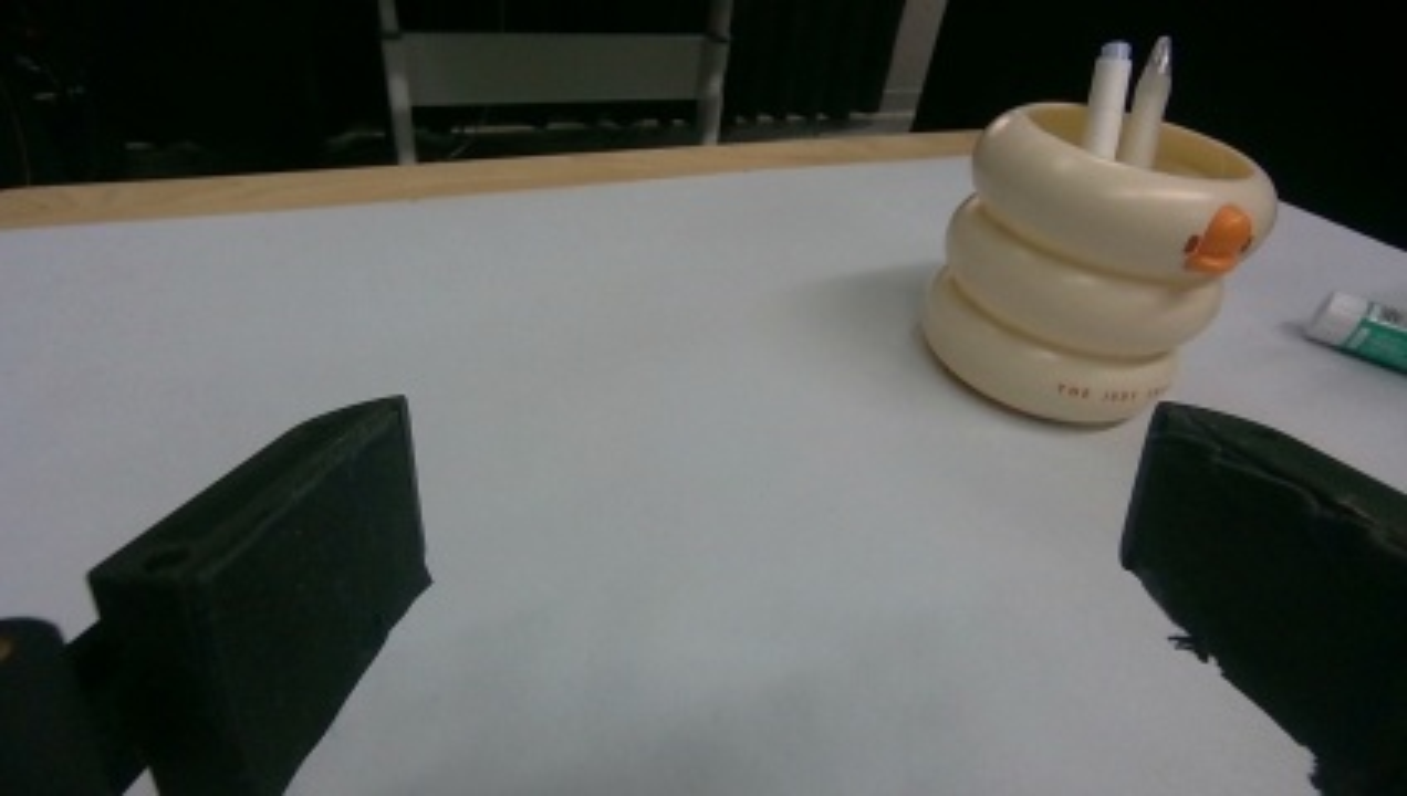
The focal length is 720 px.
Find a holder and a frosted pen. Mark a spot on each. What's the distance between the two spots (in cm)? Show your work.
Holder: pixel (1096, 243), depth ≈ 23.6 cm
Frosted pen: pixel (1110, 64), depth ≈ 27.8 cm
Difference across the image ≈ 8.4 cm
Depth difference = 27.8 - 23.6 = 4.2 cm
Distance = √(difference across the image² + depth difference²) = √(8.4² + 4.2²) = 9.4 cm
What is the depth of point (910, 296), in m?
0.352
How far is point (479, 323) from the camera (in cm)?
29.3
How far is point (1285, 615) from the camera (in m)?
0.068
